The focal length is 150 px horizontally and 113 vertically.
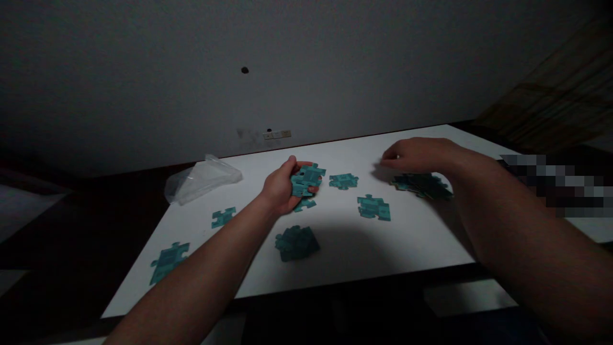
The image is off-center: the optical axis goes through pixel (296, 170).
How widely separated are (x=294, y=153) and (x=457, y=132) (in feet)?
1.65

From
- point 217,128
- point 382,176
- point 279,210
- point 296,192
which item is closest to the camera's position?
point 279,210

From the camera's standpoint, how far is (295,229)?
0.916 feet

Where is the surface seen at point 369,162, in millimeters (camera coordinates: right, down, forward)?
(199, -28, 403)

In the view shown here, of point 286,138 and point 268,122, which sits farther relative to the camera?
point 286,138

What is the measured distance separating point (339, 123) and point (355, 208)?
1.28 m

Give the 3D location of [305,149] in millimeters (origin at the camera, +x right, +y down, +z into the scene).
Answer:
(29, -94, 489)

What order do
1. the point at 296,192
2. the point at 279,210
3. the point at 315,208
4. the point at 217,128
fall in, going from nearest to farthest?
the point at 279,210, the point at 296,192, the point at 315,208, the point at 217,128

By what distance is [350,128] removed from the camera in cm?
141.7

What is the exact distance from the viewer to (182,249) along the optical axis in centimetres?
28.3

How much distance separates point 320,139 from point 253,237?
1367 mm

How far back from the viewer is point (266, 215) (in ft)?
0.82

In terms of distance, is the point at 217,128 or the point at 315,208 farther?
the point at 217,128

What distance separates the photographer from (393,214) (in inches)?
11.06

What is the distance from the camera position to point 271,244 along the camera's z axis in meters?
0.26

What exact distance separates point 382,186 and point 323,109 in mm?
1190

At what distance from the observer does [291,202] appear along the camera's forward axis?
0.28 meters

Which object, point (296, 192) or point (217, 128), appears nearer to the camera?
point (296, 192)

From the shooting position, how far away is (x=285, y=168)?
0.27m

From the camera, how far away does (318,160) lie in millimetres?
435

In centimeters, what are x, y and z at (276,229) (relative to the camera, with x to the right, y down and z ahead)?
(-4.0, 15.0, 28.5)

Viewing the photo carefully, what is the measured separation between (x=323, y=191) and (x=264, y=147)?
120.1cm

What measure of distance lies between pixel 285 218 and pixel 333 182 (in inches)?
6.11
